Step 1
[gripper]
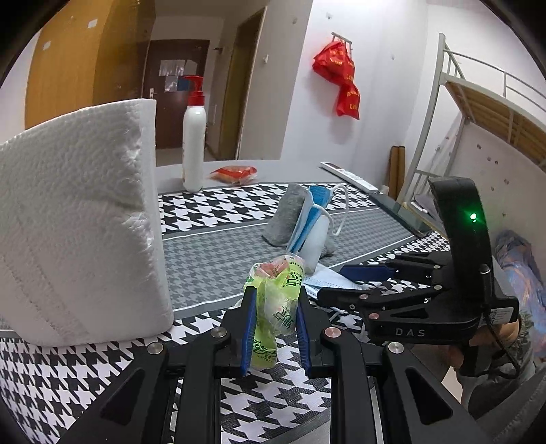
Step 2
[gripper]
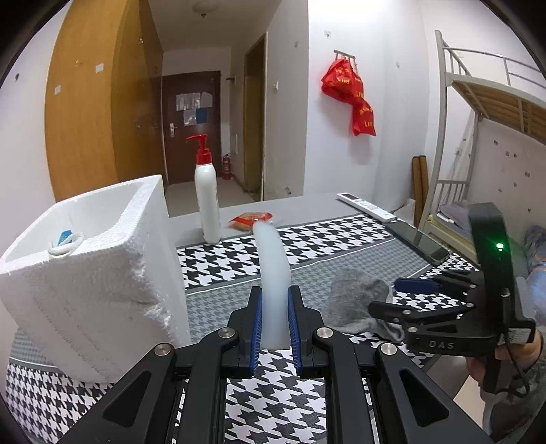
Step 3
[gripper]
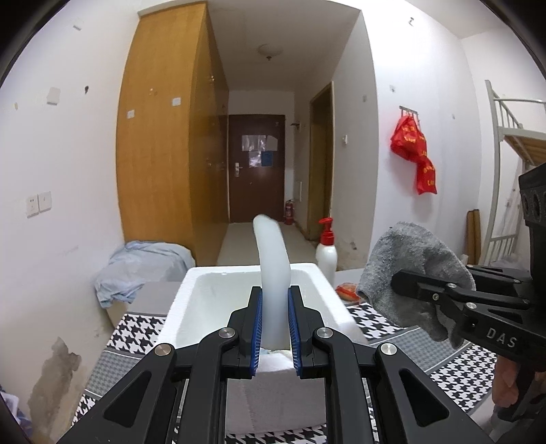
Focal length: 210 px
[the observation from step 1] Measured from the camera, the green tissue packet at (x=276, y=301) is 0.10 m away.
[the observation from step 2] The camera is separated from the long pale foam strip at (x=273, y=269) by 0.13 m.
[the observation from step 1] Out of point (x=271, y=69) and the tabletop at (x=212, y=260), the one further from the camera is point (x=271, y=69).
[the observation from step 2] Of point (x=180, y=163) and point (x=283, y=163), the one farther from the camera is point (x=180, y=163).
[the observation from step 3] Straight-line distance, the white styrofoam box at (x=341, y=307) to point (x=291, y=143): 3.90 m.
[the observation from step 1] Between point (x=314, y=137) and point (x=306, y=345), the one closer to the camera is point (x=306, y=345).
